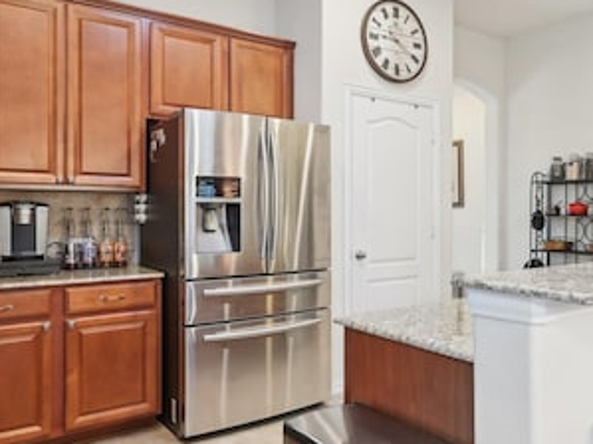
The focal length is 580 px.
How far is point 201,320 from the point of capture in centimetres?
330

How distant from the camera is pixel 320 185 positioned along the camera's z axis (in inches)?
144

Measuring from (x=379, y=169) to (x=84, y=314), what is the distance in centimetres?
199

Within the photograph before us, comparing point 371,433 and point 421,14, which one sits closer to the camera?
point 371,433

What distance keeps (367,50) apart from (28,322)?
99.6 inches

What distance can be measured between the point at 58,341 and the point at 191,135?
1.23 metres

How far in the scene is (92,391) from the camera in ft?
10.9

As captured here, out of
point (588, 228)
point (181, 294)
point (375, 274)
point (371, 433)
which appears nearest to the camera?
point (371, 433)

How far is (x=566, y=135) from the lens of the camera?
4.98 metres

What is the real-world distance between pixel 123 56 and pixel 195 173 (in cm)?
89

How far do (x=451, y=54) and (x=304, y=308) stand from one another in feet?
7.43

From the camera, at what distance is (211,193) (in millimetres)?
3363

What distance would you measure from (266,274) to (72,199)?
1.28m

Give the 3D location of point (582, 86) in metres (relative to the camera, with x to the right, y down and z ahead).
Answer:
(2.56, -1.22, 4.81)

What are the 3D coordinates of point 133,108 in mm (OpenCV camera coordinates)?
(-916, -674, 3629)

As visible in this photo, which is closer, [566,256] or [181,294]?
[181,294]

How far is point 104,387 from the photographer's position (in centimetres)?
335

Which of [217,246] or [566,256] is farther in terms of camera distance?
[566,256]

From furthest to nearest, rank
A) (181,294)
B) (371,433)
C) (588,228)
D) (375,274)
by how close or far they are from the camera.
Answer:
(588,228)
(375,274)
(181,294)
(371,433)

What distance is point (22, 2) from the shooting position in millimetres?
3347

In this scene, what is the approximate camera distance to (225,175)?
3.35m

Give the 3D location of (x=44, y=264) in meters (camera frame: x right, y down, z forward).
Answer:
(-1.31, 0.22, 3.46)

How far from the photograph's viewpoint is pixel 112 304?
3349 mm
